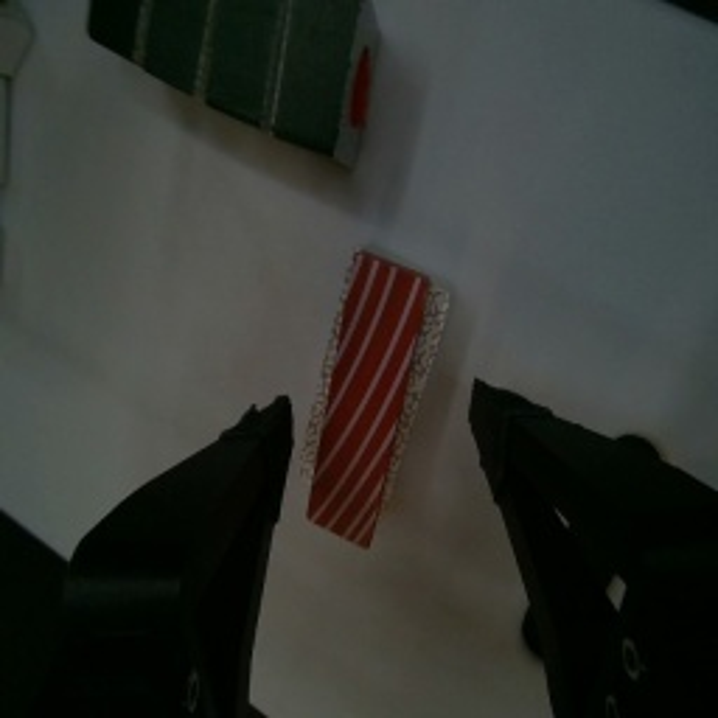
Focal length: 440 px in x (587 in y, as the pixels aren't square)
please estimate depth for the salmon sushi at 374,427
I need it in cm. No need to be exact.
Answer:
About 16 cm
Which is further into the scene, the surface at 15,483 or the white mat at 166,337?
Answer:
The surface at 15,483
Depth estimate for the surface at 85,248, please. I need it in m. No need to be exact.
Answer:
About 0.21 m
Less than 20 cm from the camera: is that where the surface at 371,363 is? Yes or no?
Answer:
Yes
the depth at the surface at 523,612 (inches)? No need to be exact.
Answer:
About 7 in
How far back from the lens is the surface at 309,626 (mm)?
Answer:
About 214 mm
